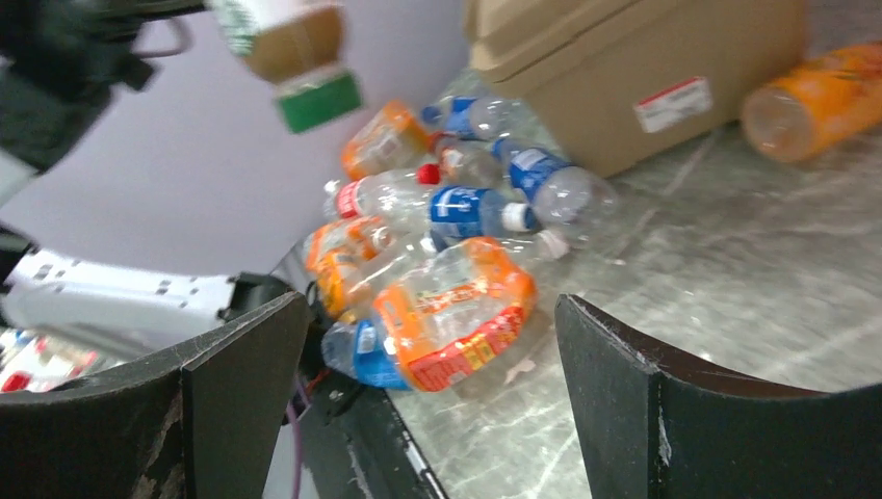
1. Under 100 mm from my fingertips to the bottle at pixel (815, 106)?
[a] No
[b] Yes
[a]
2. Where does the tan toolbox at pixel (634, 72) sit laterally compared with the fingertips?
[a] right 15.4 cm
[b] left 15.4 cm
[a]
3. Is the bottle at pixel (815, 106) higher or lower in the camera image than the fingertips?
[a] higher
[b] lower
[a]
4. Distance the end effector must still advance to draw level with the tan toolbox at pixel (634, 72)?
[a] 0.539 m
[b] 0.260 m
[b]
